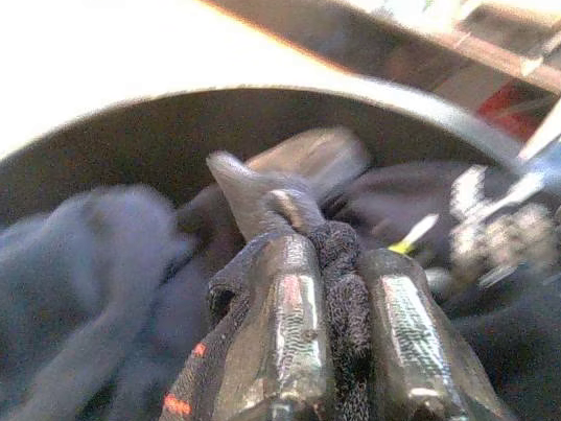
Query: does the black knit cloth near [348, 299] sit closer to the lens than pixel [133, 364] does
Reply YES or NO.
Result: YES.
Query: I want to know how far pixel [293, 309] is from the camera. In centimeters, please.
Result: I'd say 6.4 cm.
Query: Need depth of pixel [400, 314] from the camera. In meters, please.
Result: About 0.065 m.
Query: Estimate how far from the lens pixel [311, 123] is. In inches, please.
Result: About 9.6 in.
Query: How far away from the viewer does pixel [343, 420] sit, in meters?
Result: 0.066 m or so.
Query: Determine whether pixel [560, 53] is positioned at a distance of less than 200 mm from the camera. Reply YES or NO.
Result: NO.
